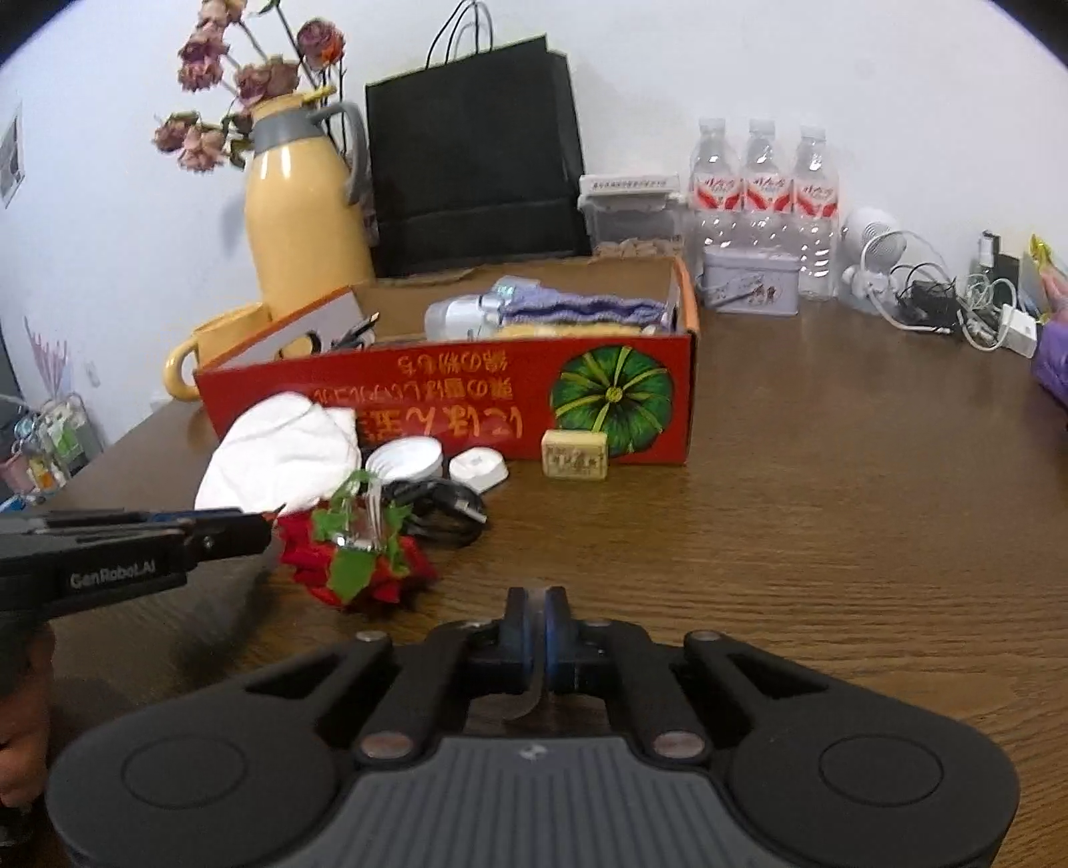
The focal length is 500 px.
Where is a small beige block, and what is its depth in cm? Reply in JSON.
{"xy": [569, 453], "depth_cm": 24.2}
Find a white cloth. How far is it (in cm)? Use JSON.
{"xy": [291, 450], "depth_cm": 25.5}
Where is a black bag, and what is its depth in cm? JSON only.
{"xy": [476, 149], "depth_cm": 47.7}
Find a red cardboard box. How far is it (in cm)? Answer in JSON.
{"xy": [628, 387], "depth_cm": 22.6}
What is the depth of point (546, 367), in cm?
23.0
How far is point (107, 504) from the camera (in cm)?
29.8
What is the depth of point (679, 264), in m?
0.347
